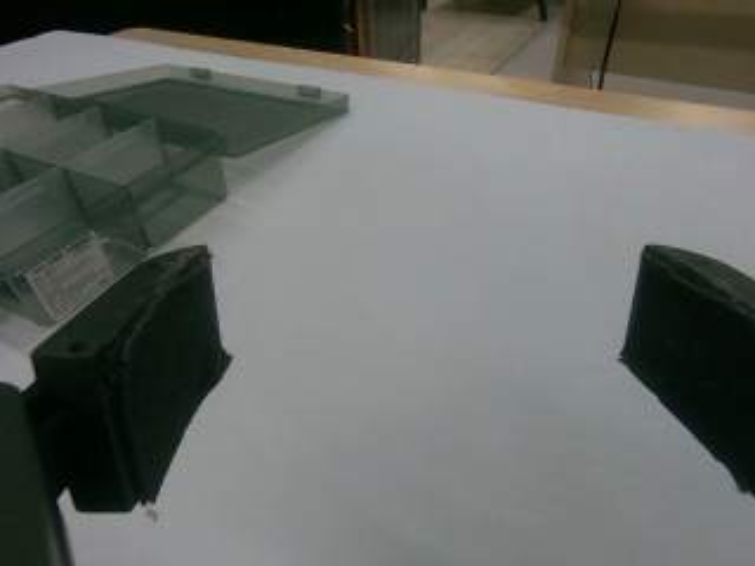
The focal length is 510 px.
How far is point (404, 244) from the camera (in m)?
0.270
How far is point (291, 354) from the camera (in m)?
0.214
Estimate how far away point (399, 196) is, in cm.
30.5
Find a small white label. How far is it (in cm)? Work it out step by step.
Position in the image: (71, 277)
Endpoints: (38, 298), (104, 257)
Size in pixels = sqrt((104 - 38)**2 + (298 - 257)**2) = 78 px
Actual size ~ 3.3 cm
Depth = focal length * actual size / size in pixels = 510 * 3.3 / 78 = 21.6 cm
